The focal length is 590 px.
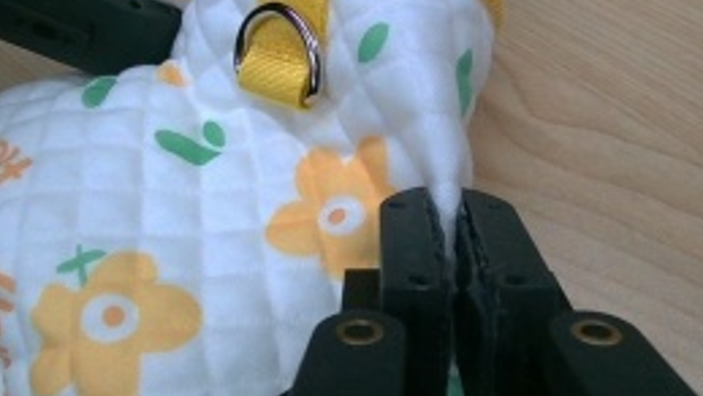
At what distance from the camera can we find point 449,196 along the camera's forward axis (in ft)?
0.305

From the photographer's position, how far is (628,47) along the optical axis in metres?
0.165

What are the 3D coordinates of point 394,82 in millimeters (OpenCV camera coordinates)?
(7, -18, 93)

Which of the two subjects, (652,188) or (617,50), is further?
(617,50)

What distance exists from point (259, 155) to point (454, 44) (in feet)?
0.128

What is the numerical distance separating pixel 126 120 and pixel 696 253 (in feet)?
0.413

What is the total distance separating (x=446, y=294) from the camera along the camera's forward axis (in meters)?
0.073

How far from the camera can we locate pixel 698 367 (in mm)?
121

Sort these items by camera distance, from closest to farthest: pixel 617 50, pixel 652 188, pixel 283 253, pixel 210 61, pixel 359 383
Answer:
1. pixel 359 383
2. pixel 283 253
3. pixel 210 61
4. pixel 652 188
5. pixel 617 50

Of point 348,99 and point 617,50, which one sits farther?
point 617,50

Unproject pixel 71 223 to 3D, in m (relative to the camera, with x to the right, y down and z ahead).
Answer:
(-0.052, 0.005, 0.113)

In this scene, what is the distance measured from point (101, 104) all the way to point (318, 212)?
49mm

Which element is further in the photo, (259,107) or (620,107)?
(620,107)

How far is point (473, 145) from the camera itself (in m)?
0.161

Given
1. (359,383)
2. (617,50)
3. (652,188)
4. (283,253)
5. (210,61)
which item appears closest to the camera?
(359,383)

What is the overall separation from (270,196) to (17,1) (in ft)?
0.293

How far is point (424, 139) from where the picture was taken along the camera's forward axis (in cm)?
9.3

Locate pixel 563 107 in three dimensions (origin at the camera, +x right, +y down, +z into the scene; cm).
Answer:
(5.9, -2.5, 16.0)

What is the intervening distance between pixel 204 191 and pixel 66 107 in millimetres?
36

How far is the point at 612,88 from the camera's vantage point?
0.523 feet

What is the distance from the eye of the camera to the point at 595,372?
0.059 meters

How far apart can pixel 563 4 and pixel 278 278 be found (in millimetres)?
136

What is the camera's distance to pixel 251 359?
84mm
